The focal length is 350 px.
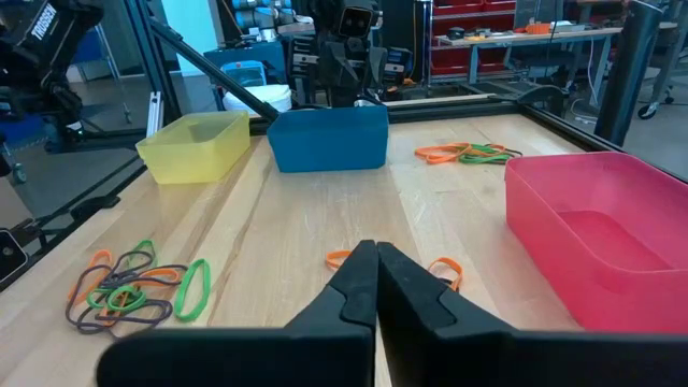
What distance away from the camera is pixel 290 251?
0.369 meters

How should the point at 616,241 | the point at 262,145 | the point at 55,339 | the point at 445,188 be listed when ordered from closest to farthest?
the point at 55,339 < the point at 616,241 < the point at 445,188 < the point at 262,145

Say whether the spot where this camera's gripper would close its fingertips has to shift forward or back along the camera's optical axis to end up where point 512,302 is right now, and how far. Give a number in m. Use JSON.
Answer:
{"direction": "forward", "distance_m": 0.173}

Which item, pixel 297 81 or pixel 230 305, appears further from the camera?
pixel 297 81

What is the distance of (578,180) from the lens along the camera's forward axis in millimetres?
377

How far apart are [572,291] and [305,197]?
315 mm

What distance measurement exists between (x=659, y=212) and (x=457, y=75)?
3.337 meters

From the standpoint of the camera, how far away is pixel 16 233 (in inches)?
14.56

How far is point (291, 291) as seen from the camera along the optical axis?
1.034 feet

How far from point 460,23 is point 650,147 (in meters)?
1.882

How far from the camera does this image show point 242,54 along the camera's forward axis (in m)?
2.353

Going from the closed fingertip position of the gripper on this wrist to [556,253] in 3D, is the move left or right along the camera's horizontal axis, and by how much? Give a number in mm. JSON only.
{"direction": "right", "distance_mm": 156}

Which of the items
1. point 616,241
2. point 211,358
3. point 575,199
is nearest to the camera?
point 211,358

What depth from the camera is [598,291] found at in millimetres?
230

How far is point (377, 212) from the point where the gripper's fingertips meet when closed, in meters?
0.314

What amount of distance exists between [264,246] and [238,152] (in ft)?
0.938

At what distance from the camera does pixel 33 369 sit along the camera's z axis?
10.33 inches

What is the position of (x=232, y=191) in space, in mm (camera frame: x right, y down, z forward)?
(-162, -5, 502)

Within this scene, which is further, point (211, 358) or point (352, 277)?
point (352, 277)

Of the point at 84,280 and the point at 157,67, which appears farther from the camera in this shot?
the point at 157,67

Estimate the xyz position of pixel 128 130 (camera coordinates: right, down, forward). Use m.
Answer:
(-0.478, -0.142, 0.762)

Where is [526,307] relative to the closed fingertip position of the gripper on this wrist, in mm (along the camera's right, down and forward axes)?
(134, 72, 167)

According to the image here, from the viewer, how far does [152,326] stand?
291 mm

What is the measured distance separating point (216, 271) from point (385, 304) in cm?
30.0

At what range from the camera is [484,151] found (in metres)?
0.544

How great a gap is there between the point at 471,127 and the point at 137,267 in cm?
58.4

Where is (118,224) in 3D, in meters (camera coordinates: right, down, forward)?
(-0.292, 0.037, 0.446)
